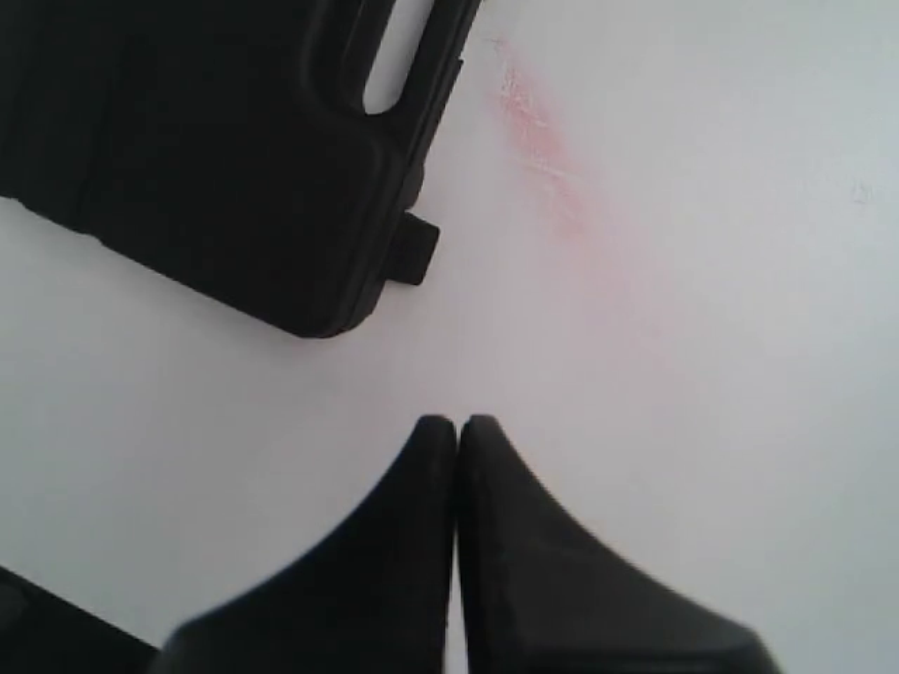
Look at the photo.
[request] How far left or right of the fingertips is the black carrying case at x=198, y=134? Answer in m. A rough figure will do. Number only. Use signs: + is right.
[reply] -0.09
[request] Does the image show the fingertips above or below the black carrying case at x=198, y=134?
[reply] Below
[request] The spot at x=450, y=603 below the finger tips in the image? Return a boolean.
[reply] True
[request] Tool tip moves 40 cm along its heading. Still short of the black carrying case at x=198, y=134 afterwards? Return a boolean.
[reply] False
